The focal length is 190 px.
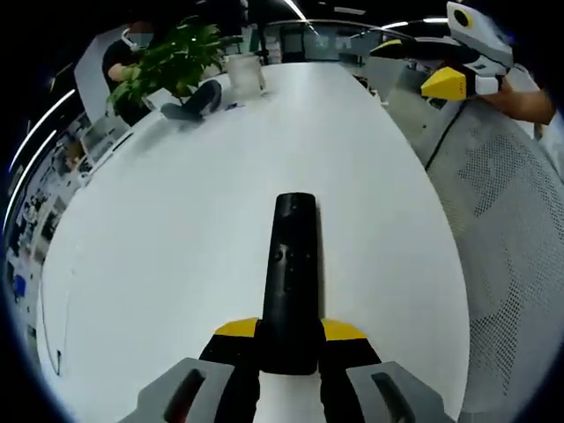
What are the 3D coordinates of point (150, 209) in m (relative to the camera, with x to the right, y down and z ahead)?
(-0.204, -0.023, 0.212)

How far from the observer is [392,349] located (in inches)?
4.16

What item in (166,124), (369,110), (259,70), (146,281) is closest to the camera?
(146,281)

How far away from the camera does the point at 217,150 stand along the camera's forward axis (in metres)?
0.271

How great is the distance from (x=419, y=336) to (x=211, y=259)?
19.9 centimetres

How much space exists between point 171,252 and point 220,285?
0.248 feet

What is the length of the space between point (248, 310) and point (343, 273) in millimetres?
83

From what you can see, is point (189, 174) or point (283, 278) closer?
point (283, 278)

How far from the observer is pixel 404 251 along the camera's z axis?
5.94 inches

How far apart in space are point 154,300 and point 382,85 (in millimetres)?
1362

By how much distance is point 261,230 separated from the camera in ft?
0.582

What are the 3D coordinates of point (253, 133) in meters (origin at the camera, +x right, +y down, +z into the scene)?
(-0.066, -0.158, 0.289)

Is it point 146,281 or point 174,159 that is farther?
point 174,159

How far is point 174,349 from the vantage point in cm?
11.4

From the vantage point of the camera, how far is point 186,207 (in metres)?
0.205

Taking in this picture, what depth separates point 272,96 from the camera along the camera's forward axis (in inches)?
16.15

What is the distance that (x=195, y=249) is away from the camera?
17.0 cm

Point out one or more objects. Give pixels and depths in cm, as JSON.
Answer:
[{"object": "white table", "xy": [176, 238], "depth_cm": 18.0}, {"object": "black remote control", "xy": [293, 273], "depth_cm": 12.1}]
